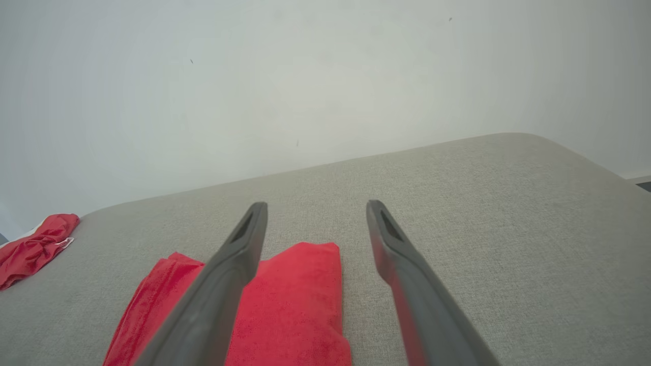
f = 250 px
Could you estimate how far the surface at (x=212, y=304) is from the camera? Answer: about 0.063m
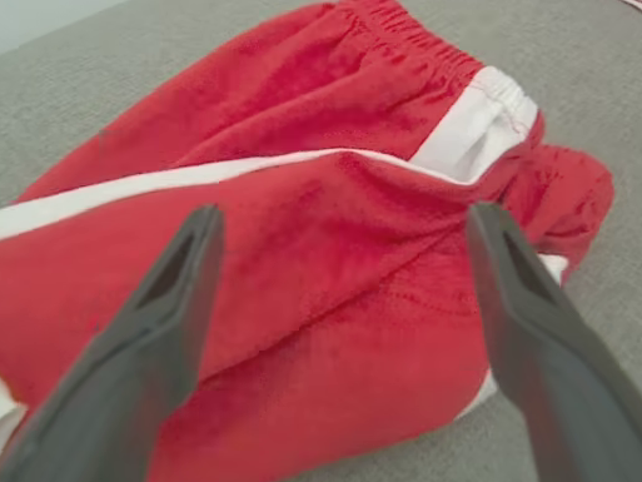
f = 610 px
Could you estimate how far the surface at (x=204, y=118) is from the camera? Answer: about 0.210m
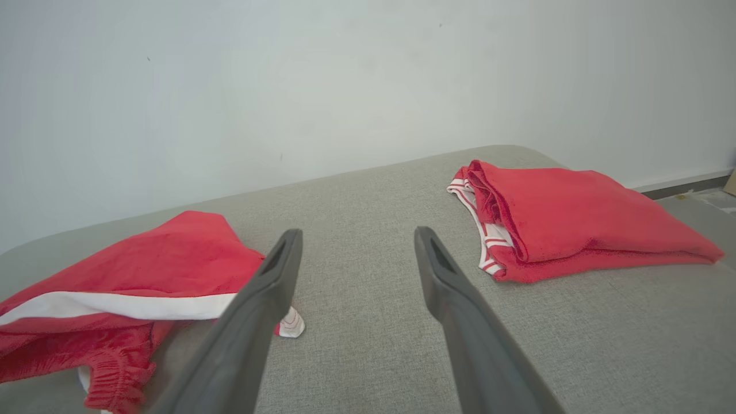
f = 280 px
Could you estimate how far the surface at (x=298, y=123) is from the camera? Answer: about 0.612m
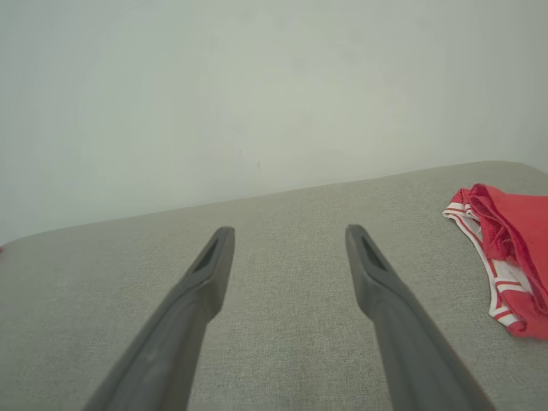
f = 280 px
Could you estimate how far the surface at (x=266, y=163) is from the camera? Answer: about 0.653m
